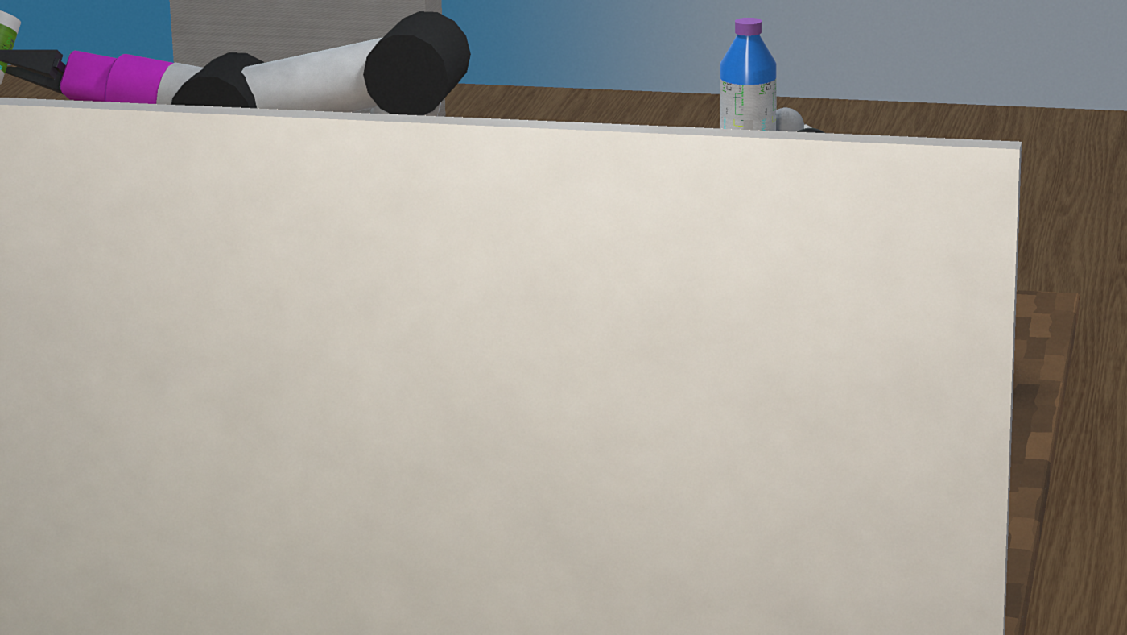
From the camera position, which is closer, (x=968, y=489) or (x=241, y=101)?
(x=968, y=489)

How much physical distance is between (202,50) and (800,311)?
2.694 metres

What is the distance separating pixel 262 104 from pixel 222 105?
4.6 centimetres

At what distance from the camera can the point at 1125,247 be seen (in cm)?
632.9

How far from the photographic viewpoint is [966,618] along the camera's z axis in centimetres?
233.3

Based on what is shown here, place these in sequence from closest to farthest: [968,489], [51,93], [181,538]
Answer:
[968,489] → [181,538] → [51,93]

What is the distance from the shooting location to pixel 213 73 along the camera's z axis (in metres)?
3.391

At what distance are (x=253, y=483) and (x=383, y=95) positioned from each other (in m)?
1.028

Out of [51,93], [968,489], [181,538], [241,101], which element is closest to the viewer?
[968,489]

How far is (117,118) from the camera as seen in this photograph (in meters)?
2.346

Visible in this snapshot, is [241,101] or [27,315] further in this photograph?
[241,101]

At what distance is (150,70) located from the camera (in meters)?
3.440

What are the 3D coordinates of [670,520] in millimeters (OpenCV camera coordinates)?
(86, 162, 2360)

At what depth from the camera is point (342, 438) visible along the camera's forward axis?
7.871 feet

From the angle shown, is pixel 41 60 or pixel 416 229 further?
pixel 41 60

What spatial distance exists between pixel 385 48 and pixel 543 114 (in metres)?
4.015

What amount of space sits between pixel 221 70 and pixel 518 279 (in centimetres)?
117.1

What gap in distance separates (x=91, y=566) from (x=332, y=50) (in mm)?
1065

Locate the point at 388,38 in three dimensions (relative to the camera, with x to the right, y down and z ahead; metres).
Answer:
(-0.198, -0.316, 3.357)

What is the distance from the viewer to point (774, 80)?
130.38 inches

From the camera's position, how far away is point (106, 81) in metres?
3.449

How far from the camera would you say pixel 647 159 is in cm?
226.0

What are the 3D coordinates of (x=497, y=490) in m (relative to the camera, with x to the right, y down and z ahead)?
(-0.053, 0.139, 2.385)
